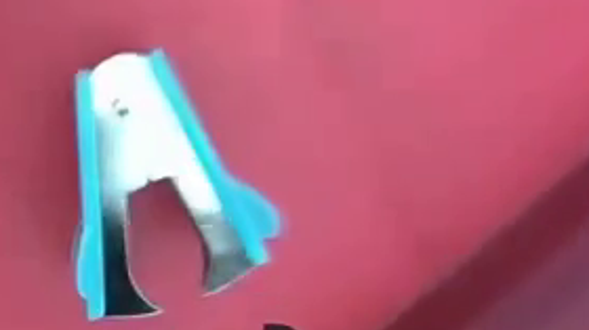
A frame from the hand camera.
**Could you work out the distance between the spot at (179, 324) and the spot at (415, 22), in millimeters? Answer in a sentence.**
Taking depth into account, the spot at (179, 324) and the spot at (415, 22) are 94 millimeters apart.

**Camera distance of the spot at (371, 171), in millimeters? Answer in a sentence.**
Measured from the camera, the spot at (371, 171) is 184 millimeters away.

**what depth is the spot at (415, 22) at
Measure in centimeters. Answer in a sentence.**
From the viewpoint of this photo, the spot at (415, 22) is 17.7 centimeters away.

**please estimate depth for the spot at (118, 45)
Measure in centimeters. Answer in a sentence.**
From the lens, the spot at (118, 45) is about 14.6 centimeters away.

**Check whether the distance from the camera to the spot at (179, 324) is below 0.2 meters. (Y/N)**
Y.

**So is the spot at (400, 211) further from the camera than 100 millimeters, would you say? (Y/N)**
Y.

